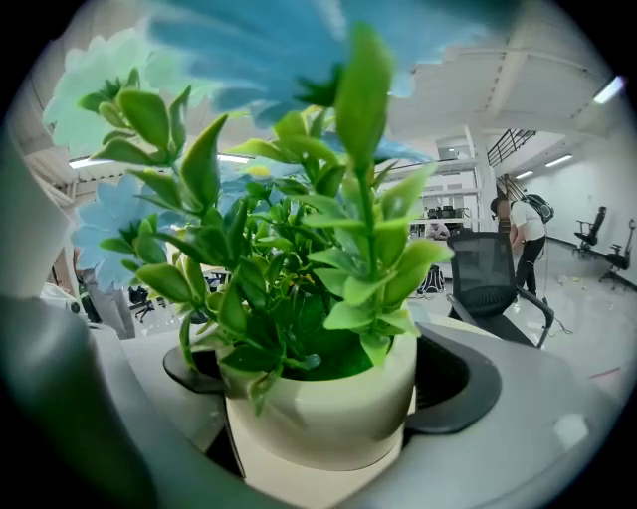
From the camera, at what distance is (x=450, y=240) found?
71.0 centimetres

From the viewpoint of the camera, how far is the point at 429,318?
15.81 inches

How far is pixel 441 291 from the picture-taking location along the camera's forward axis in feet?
5.588

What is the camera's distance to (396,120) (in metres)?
2.006
